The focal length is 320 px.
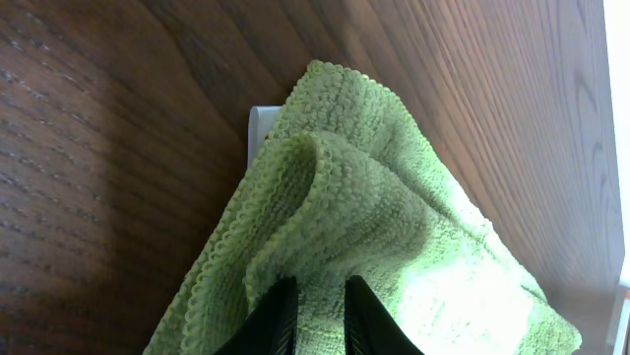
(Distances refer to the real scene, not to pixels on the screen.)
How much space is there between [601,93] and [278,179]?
0.451m

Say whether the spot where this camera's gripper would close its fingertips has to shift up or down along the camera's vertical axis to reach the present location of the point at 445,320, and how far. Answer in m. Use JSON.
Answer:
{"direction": "down", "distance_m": 0.034}

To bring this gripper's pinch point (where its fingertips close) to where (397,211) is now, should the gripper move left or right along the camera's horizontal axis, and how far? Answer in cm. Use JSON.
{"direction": "right", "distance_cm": 2.6}

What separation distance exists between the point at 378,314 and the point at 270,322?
23mm

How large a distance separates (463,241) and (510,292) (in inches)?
3.23

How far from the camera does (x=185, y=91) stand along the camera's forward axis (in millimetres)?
74

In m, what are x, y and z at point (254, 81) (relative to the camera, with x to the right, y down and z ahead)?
(-0.017, -0.026, 0.085)

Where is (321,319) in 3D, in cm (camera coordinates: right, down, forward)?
(0.1, 4.4, 9.9)

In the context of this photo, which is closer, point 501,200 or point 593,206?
point 501,200

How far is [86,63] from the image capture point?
62 millimetres

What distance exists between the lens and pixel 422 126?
0.139 meters

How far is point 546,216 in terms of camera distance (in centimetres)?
28.4

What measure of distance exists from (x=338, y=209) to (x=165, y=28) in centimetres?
6.0

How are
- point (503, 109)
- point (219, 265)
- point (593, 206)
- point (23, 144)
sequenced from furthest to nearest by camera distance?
point (593, 206), point (503, 109), point (219, 265), point (23, 144)

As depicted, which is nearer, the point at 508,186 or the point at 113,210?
the point at 113,210

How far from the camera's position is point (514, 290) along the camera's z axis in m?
0.189

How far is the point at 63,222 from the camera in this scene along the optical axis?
0.207 feet

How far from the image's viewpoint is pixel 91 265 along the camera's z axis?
67mm

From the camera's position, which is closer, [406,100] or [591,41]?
[406,100]

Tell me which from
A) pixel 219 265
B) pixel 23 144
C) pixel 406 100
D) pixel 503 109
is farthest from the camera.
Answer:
pixel 503 109

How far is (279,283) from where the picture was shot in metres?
0.086

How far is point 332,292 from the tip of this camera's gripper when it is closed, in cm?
0.8

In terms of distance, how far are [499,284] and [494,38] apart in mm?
134

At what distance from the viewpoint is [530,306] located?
8.25 inches

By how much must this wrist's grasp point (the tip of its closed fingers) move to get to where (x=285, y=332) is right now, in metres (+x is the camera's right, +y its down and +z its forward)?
(-0.006, 0.001, -0.023)

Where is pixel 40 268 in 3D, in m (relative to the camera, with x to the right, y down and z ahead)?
(-0.054, 0.018, 0.062)

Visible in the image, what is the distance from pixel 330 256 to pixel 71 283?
0.205 ft
